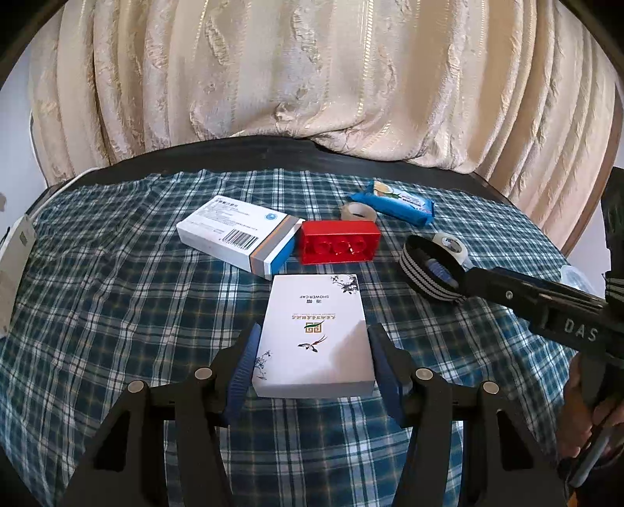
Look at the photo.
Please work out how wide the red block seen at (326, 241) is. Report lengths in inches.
1.4
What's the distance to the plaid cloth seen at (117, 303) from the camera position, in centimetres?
14.3
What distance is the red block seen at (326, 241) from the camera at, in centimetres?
18.8
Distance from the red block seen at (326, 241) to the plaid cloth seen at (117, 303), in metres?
0.179
